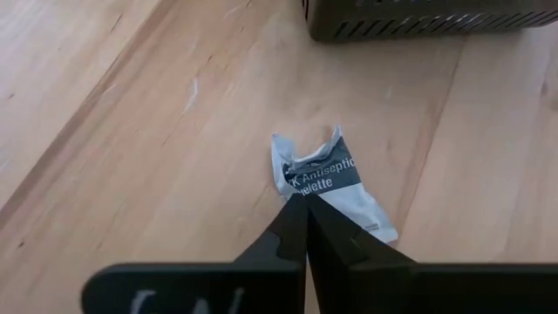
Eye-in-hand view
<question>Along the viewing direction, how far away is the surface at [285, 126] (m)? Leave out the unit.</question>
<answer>0.119</answer>
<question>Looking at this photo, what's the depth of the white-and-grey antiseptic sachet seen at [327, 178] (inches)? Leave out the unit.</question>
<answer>4.6</answer>
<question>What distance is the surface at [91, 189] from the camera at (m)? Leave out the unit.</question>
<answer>0.104</answer>
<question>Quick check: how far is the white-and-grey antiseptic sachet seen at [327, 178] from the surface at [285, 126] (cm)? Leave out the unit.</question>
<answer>2.8</answer>
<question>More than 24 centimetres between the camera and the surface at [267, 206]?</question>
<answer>no</answer>
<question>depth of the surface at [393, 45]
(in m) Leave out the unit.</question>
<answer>0.134</answer>
